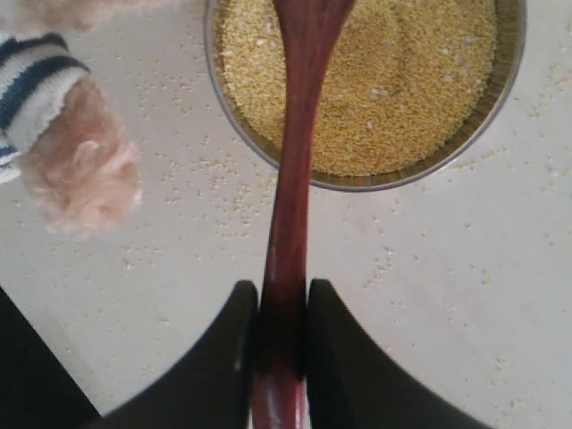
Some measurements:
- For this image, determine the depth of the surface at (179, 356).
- roughly 0.314 m
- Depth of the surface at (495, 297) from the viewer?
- roughly 0.260 m
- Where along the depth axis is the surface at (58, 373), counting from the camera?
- roughly 0.338 m
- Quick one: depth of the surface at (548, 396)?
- roughly 0.263 m
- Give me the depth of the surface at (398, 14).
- roughly 0.209 m
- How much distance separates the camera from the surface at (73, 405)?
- roughly 0.339 m
